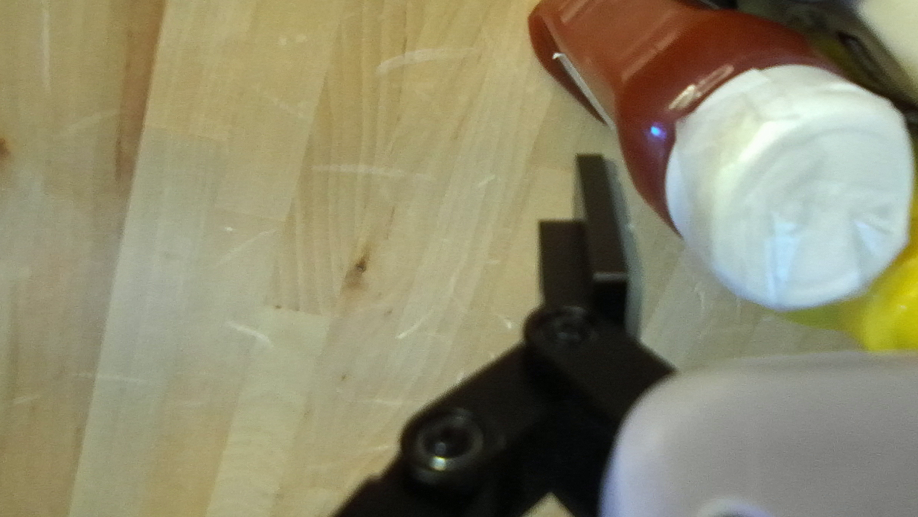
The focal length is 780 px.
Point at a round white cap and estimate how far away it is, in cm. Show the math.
Location: (788, 162)
Opposite edges: (666, 174), (910, 199)
Span in pixels = sqrt((910 - 666)**2 + (199 - 174)**2) = 245 px
Real span ~ 5.3 cm
Depth = focal length * real span / span in pixels = 780 * 5.3 / 245 = 16.9 cm
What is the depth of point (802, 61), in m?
0.18
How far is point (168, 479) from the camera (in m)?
0.35
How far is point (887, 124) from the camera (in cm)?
16.2
